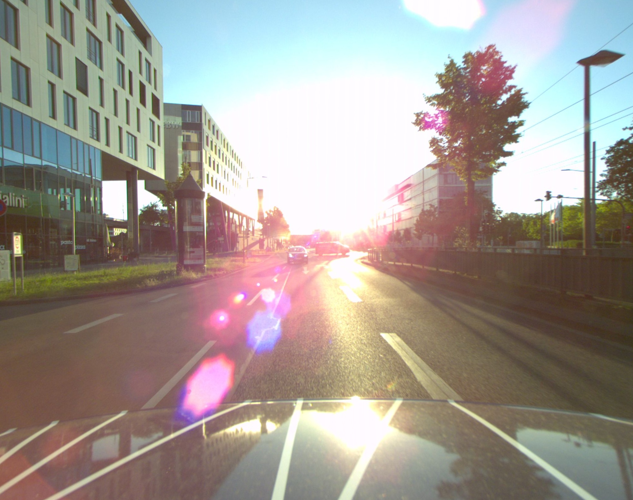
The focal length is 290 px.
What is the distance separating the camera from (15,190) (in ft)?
59.5

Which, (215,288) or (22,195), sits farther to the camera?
(22,195)

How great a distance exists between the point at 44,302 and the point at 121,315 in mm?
3314

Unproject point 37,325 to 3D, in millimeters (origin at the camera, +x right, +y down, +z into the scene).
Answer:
(-6357, 1713, 6297)

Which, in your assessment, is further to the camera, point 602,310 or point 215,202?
point 215,202

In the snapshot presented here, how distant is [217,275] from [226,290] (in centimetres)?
436

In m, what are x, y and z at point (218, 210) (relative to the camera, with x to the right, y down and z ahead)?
(-24.55, -9.72, 71.38)

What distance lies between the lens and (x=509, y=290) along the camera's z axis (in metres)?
7.54

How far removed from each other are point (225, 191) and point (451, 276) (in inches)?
2548

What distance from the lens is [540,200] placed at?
883 inches

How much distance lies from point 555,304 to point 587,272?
873mm

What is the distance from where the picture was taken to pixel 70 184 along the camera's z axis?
22.7m

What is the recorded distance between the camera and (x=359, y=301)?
345 inches

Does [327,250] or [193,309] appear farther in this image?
[327,250]

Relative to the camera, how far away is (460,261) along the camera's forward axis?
33.3 feet

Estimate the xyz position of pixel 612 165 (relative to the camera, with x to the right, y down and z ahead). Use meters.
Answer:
(31.88, -9.14, 33.69)

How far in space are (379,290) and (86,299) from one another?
31.7ft

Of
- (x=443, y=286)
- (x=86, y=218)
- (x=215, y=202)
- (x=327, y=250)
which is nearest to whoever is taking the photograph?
(x=443, y=286)

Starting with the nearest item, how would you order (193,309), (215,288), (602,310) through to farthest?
(602,310) → (193,309) → (215,288)

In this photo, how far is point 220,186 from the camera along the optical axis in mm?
65146

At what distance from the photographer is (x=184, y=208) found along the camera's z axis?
14.6m

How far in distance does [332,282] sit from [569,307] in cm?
808

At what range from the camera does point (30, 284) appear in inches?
435
